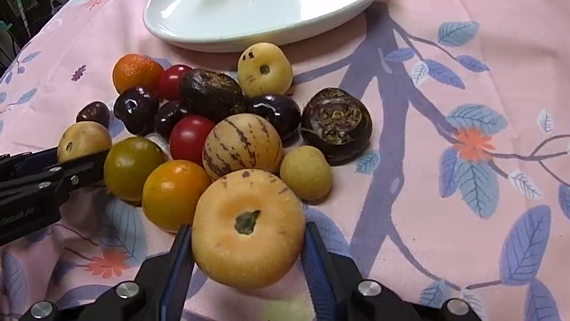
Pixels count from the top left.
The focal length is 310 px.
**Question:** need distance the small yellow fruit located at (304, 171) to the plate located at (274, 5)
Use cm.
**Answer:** 19.7

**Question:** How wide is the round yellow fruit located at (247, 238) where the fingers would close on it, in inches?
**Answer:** 1.7

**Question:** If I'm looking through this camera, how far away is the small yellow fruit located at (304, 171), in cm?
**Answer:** 14.7

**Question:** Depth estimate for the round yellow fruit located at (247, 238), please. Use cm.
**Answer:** 10.5

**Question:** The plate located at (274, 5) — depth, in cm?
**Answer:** 27.1

